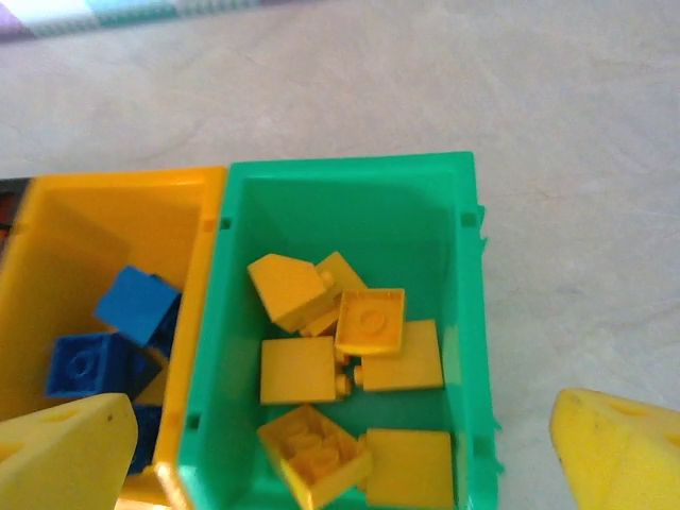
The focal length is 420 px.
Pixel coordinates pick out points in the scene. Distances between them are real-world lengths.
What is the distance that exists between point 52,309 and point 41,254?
3.1cm

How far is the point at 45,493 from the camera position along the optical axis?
2.65 inches

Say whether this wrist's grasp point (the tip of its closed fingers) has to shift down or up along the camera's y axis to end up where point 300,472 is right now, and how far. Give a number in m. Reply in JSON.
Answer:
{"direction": "down", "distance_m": 0.059}

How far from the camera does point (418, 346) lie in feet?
0.68

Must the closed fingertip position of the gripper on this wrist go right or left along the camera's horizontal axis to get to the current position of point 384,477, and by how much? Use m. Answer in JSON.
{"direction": "right", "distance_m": 0.021}

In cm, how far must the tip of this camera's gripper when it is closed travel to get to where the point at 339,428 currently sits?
11.6

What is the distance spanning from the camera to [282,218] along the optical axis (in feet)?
0.77

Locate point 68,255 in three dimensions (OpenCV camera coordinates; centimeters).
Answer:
(-15.7, -0.1, 24.4)

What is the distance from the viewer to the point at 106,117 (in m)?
0.36

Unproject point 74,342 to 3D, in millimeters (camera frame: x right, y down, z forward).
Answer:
(-141, 47, 225)

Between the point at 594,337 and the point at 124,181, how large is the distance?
0.27m

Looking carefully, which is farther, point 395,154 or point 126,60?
point 126,60

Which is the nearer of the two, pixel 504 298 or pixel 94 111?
pixel 504 298

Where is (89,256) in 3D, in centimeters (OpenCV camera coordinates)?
(-15.2, 0.0, 25.8)

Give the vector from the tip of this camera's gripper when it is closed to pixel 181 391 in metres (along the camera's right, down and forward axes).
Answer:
(-0.067, 0.022, 0.083)

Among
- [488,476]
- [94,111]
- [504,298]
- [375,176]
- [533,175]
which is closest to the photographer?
[488,476]

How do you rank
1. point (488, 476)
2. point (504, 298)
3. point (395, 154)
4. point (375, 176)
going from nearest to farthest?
1. point (488, 476)
2. point (375, 176)
3. point (504, 298)
4. point (395, 154)

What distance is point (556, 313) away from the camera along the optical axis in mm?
230

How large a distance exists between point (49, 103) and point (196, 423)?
0.36 meters

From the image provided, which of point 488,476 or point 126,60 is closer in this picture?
point 488,476

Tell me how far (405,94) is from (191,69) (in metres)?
0.19

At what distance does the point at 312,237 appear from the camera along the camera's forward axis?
249 millimetres

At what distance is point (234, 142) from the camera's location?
319 millimetres

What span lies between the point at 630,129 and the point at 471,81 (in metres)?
0.11

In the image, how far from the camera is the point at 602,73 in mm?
277

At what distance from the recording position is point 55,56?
1.327 ft

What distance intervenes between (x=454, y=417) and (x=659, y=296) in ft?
0.46
